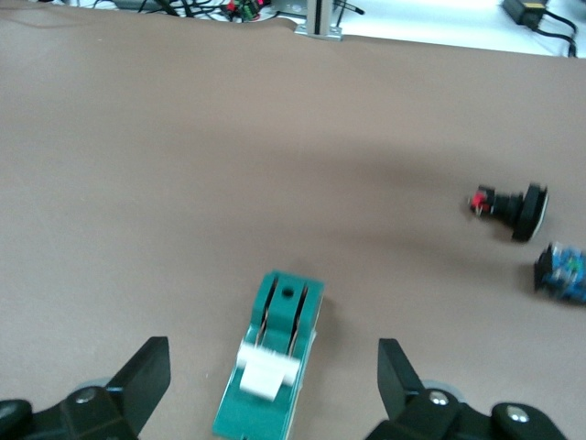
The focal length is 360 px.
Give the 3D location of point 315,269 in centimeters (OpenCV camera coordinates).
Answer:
(1.7, 4.0, 31.3)

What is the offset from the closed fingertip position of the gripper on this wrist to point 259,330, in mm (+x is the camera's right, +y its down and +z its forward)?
(-15, 11, 78)

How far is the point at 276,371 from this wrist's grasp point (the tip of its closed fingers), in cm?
5.8

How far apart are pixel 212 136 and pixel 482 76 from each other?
0.424 metres

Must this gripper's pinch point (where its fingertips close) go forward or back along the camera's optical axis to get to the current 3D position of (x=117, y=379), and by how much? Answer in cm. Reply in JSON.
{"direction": "back", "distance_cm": 4.7}

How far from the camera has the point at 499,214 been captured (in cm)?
34.9

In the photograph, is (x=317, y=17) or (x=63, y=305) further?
(x=317, y=17)

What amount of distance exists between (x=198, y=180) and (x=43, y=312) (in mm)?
183

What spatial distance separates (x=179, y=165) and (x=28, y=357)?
0.736 feet

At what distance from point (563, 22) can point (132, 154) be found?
827mm

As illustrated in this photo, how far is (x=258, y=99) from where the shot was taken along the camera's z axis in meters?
0.488

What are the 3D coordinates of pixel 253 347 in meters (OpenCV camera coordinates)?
(-0.027, 0.078, 0.224)

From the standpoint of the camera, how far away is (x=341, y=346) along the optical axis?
26.9 cm

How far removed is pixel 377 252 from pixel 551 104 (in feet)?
1.274

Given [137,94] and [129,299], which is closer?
[129,299]

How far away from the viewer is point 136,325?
0.903 feet

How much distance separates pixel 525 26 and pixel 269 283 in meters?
0.782

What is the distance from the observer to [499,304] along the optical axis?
0.295 m

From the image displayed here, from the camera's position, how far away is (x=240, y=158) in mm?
407

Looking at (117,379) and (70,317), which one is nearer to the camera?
(117,379)

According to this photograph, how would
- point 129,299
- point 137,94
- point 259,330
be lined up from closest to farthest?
1. point 259,330
2. point 129,299
3. point 137,94

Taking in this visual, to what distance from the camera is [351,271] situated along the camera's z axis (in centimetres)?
31.3

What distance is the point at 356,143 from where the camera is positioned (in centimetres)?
43.0

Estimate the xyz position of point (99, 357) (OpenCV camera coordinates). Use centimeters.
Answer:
(-14.5, 9.9, 25.9)

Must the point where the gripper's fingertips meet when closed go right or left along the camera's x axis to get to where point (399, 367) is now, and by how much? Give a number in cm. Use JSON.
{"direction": "right", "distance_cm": 4.7}

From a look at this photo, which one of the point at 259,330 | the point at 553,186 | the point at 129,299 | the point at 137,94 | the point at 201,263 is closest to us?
the point at 259,330

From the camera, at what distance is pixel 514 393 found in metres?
0.250
